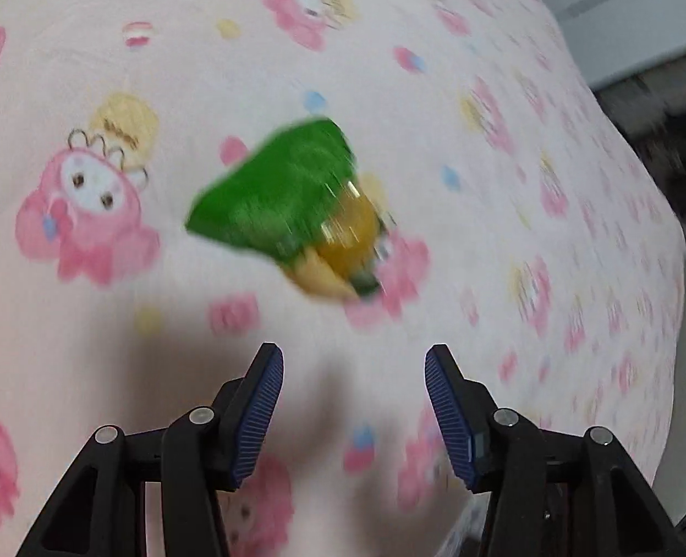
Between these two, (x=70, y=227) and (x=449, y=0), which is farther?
(x=449, y=0)

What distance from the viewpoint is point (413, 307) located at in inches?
9.03

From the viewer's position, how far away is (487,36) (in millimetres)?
344

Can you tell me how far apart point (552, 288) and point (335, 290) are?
28.5 centimetres

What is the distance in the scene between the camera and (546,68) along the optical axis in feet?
1.511

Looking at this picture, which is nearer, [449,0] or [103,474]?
[103,474]

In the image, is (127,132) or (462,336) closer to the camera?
(127,132)

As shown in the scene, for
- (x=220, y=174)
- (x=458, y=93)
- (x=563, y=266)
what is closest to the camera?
(x=220, y=174)

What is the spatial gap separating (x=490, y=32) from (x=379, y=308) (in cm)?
43.4

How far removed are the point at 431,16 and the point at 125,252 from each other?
1.181 feet

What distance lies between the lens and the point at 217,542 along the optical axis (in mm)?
43

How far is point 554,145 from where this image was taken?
15.79 inches

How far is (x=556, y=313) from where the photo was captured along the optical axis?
0.340 m

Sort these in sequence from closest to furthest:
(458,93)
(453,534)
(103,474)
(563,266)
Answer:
(103,474) → (453,534) → (458,93) → (563,266)

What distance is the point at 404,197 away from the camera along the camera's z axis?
23.4 centimetres

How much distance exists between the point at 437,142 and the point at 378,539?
0.313m

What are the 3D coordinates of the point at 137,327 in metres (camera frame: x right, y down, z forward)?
(-0.098, 0.024, 0.140)

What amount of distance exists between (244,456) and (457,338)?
0.675 ft

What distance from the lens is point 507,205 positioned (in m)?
0.297

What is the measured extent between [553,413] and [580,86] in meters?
0.776

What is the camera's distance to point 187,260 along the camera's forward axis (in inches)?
6.19

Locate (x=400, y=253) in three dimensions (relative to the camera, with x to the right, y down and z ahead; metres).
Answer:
(0.039, -0.017, 0.228)

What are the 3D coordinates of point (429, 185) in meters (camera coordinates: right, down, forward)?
(0.067, -0.071, 0.246)
